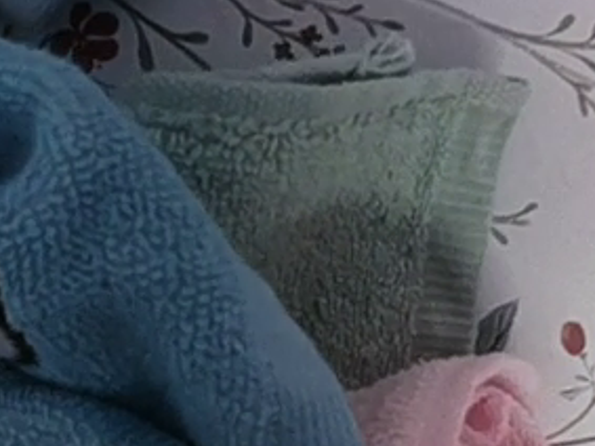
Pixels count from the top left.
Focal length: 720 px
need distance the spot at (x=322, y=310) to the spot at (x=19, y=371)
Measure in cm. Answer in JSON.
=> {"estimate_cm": 5.7}
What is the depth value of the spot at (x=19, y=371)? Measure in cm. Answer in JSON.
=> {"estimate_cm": 9.7}
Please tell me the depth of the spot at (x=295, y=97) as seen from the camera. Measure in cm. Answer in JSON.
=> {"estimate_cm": 12.8}
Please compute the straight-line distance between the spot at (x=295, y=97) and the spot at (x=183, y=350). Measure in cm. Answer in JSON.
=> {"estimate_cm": 5.9}
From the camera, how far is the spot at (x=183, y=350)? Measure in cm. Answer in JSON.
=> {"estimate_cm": 8.4}
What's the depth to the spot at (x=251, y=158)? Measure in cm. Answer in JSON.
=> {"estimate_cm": 12.7}
